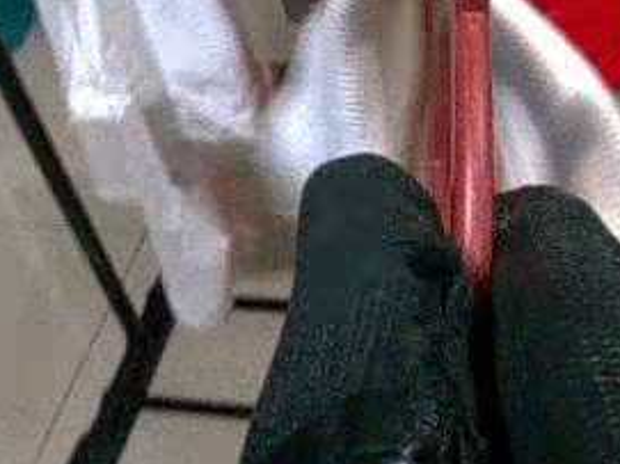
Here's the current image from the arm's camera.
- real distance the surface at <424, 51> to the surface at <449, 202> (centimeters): 4.5
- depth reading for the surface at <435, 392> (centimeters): 6.1
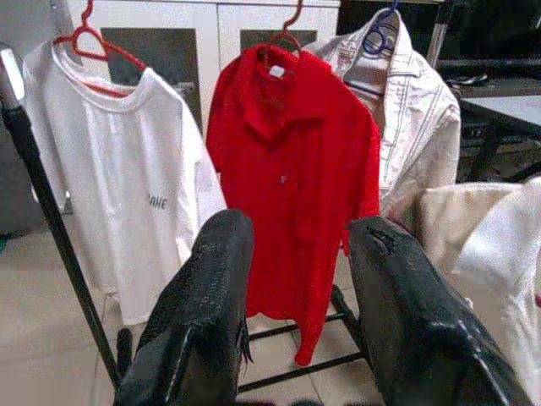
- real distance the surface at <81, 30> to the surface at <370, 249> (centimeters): 53.6
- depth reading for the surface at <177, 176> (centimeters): 47.2
